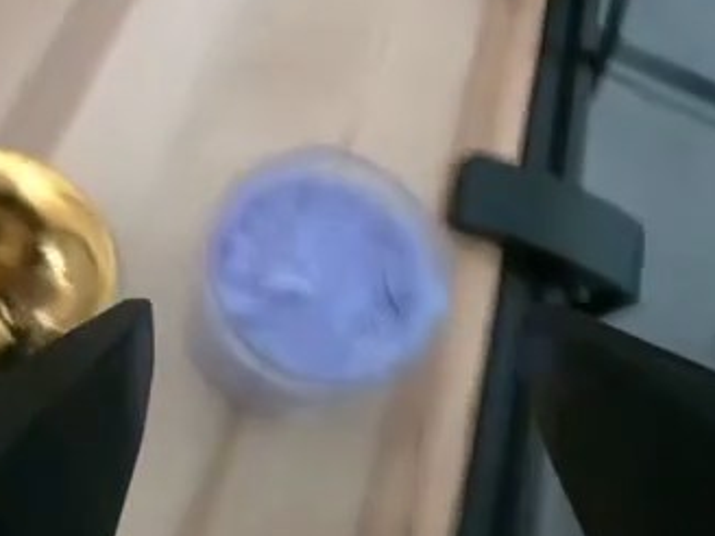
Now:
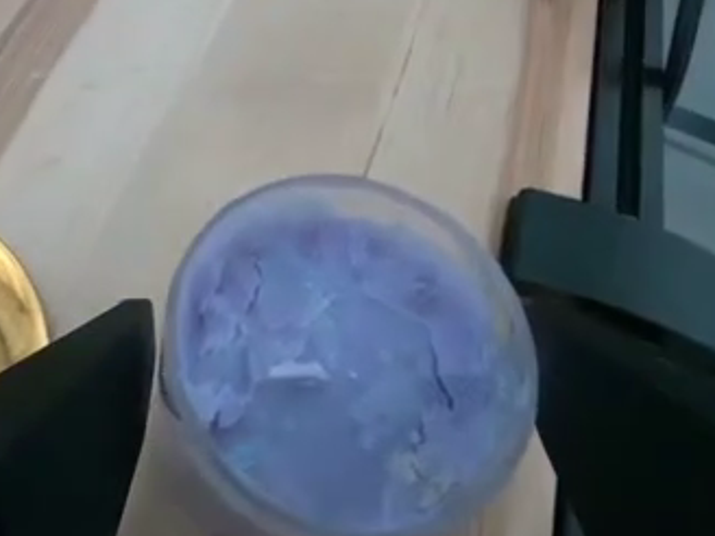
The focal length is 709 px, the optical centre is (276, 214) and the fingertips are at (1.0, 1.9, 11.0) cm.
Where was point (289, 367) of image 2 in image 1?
[286, 280]
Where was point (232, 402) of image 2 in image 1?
[247, 300]
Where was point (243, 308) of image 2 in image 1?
[255, 241]
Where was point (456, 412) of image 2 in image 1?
[399, 313]
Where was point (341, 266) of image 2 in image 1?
[324, 215]
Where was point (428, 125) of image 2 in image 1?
[399, 100]
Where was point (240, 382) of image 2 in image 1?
[253, 288]
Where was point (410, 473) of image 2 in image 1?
[366, 349]
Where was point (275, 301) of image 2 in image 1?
[278, 237]
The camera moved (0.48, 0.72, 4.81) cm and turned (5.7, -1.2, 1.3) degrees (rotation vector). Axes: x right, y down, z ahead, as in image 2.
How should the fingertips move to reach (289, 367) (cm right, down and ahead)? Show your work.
Match in image 1: (286, 280)
Lens distortion: small
Corrected for the turn = (286, 280) rotated by (-5.7, 1.2, -1.3) degrees = (303, 352)
Parallax in y = 352 − 367 = -15 px
Pixels from centre = 352 − 214 = 138 px
Depth = (focal length × move down − pixels from centre × move ahead) / parallax = (709 × 0.72 − 138 × 4.81) / (-15) = (510.48 − 663.78) / (-15) = -153.3 / (-15) = 10.2 cm
Right of the camera = (x − centre x) × depth / focal length = (289 − 276) × 10.2 / 709 = 0.2 cm
Down from the camera = (y − centre y) × depth / focal length = (367 − 214) × 10.2 / 709 = 2.2 cm
Offset = (right, down, depth) − fingertips = (0.2, 2.2, 10.2) − (1.0, 1.9, 11.0) = (-0.8, 0.3, -0.8) cm
Would the fingertips close on that exact spot? yes
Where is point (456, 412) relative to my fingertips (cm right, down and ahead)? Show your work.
Match in image 1: (399, 313)
Lens distortion: small
Corrected for the turn = (399, 313) rotated by (-5.7, 1.2, -1.3) degrees = (420, 384)
Parallax in x = 420 − 456 = -36 px
Pixels from centre = 420 − 276 = 144 px
Depth = (focal length × move right − pixels from centre × move ahead) / parallax = (709 × 0.48 − 144 × 4.81) / (-36) = (340.32 − 692.64) / (-36) = -352.32 / (-36) = 9.8 cm
Right of the camera = (x − centre x) × depth / focal length = (456 − 276) × 9.8 / 709 = 2.5 cm
Down from the camera = (y − centre y) × depth / focal length = (412 − 214) × 9.8 / 709 = 2.7 cm
Offset = (right, down, depth) − fingertips = (2.5, 2.7, 9.8) − (1.0, 1.9, 11.0) = (1.5, 0.8, -1.2) cm
Would the fingertips close on that exact spot? yes
